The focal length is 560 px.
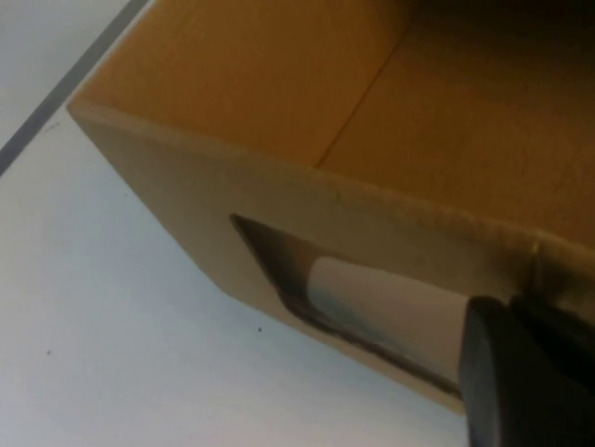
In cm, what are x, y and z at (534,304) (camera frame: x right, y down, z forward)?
(4.4, 1.5, 10.7)

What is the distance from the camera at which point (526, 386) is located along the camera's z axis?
0.075 metres

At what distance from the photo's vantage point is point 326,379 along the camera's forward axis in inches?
14.96

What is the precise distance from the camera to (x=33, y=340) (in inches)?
17.62

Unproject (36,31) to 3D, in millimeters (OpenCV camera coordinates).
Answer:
(-342, -252, 746)

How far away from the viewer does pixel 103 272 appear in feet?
1.562

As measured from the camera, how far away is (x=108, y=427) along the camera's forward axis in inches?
15.27

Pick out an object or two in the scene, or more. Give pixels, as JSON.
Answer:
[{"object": "window", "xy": [371, 299]}]

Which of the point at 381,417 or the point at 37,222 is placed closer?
the point at 381,417

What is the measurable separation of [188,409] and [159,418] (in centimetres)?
2.1

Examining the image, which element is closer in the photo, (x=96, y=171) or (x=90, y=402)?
(x=90, y=402)

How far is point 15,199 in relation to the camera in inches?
22.00

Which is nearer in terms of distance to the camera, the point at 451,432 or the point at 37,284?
the point at 451,432

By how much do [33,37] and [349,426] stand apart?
25.60 inches

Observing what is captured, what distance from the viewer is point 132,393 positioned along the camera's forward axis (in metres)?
0.401

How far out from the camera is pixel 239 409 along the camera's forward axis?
378 mm

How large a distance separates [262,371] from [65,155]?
33.7 centimetres

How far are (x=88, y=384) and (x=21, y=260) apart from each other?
155 mm
